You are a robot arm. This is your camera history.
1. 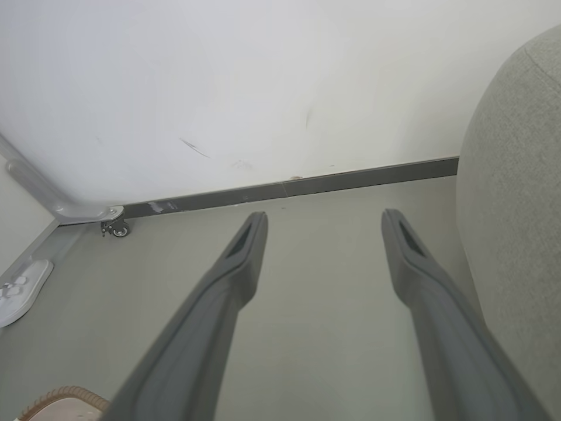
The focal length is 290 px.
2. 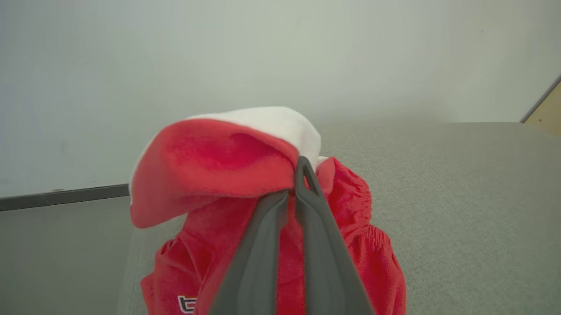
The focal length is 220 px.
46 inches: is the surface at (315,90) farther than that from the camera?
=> No
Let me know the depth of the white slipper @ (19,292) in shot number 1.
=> About 27.9 inches
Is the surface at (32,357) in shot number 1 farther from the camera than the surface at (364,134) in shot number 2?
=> Yes
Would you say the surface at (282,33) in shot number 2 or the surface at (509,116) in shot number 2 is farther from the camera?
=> The surface at (509,116) in shot number 2
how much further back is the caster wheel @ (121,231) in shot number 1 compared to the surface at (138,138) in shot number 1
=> About 5.6 inches
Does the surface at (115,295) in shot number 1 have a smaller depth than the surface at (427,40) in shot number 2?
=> No
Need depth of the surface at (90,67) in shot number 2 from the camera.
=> About 15.8 inches
